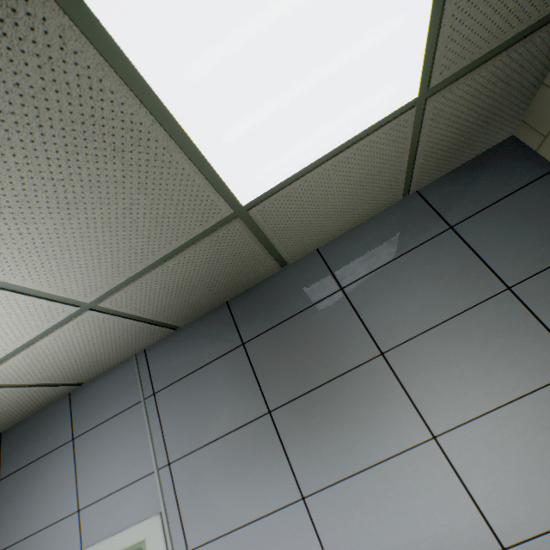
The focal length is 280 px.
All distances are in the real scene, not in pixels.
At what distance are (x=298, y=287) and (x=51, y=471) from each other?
244cm

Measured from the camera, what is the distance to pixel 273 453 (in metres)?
1.71

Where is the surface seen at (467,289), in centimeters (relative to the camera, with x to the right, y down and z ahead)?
(116, 9, 167)

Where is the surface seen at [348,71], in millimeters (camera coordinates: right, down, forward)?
(273, -755, 1021)

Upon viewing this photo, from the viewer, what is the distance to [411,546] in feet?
4.50

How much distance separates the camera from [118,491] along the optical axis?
195cm

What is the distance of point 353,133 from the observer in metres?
1.28

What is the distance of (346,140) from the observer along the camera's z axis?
1.30 m

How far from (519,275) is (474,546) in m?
1.40

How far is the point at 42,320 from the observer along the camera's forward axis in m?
1.47

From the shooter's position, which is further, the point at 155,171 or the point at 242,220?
the point at 242,220

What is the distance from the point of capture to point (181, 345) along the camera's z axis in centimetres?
218

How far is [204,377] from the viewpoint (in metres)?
2.03

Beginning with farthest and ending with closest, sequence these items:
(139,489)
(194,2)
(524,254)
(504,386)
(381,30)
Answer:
(139,489) > (524,254) > (504,386) > (381,30) > (194,2)

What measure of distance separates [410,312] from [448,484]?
0.89 m

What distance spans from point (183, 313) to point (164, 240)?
846 millimetres

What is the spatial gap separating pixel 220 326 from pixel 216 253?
73 cm

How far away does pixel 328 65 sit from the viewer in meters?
0.97

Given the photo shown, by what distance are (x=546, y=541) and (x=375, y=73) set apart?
7.08 feet

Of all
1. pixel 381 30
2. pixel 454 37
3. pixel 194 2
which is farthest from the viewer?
pixel 454 37

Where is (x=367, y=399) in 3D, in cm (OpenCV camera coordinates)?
(55, 74, 164)

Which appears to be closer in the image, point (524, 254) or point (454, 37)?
point (454, 37)

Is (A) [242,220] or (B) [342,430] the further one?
(B) [342,430]
